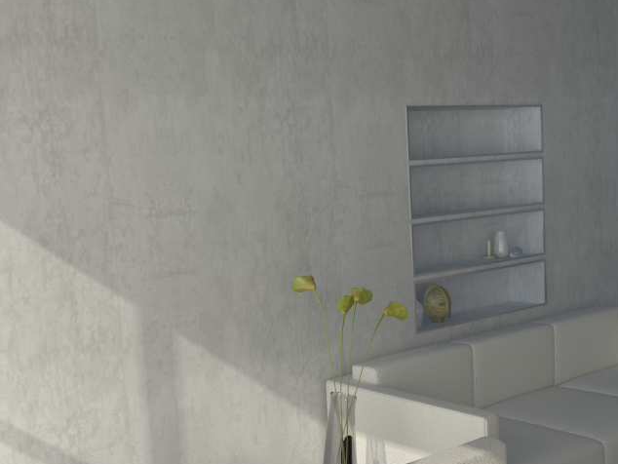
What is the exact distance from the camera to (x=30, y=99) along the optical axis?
2.69 m

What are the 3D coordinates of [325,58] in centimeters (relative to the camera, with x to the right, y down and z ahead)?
(6, -68, 345)

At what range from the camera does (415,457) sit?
309 centimetres

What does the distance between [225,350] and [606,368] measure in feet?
6.89

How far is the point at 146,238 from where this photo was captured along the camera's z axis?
2.96 m

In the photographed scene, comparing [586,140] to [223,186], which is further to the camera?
[586,140]

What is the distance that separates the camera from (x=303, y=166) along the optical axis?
3394 mm

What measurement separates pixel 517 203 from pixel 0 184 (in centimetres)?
273

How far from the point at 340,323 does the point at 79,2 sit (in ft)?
5.24

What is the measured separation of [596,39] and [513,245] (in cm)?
114

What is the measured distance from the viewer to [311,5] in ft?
11.2

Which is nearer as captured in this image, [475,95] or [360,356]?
[360,356]

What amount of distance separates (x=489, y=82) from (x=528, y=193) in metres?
0.65

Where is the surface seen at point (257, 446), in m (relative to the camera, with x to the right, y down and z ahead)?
(-0.20, 0.82, 3.28)

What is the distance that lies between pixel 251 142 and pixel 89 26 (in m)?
0.73

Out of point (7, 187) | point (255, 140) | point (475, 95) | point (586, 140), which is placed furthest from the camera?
point (586, 140)

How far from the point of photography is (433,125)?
417 centimetres

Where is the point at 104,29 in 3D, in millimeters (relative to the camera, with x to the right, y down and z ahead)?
(-674, -666, 2846)

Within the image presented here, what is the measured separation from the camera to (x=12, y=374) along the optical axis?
2.66 metres

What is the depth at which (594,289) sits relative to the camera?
4.67 m

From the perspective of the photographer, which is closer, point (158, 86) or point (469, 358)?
point (158, 86)

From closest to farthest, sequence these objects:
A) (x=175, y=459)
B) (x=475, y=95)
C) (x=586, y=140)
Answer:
(x=175, y=459), (x=475, y=95), (x=586, y=140)

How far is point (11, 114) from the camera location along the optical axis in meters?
2.65
